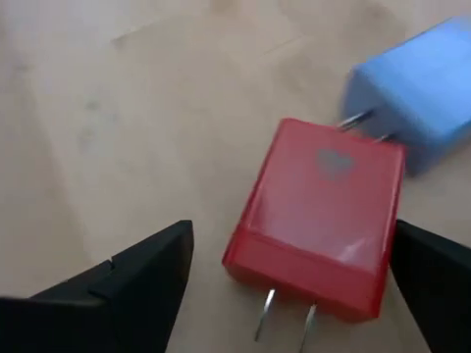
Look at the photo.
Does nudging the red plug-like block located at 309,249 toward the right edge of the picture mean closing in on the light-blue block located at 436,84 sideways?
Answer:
Yes
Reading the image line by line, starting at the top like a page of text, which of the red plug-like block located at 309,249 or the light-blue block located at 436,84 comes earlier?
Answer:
The light-blue block
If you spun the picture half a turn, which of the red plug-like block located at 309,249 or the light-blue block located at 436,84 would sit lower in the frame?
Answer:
The light-blue block
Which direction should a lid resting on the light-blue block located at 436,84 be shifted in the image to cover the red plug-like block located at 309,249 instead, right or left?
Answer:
Left
